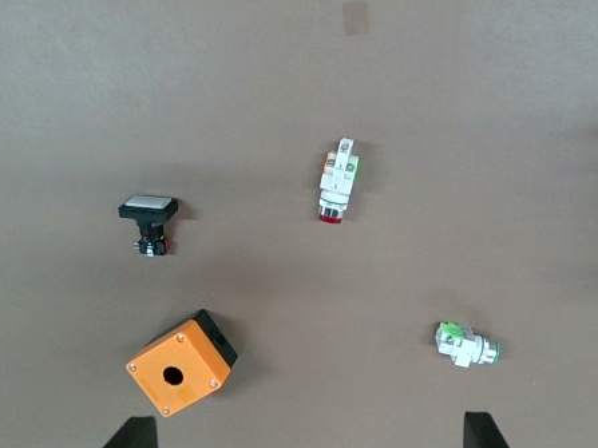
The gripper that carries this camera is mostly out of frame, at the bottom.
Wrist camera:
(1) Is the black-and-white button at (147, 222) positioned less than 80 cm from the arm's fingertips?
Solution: Yes.
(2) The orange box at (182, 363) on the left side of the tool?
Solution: Yes.
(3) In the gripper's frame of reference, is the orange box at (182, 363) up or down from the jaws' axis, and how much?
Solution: 0.104 m down.
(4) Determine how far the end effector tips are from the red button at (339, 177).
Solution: 0.348 m.
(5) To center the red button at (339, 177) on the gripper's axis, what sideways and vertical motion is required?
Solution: 0.003 m right and 0.084 m up.
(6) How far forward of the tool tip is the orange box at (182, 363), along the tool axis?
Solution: 0.353 m.
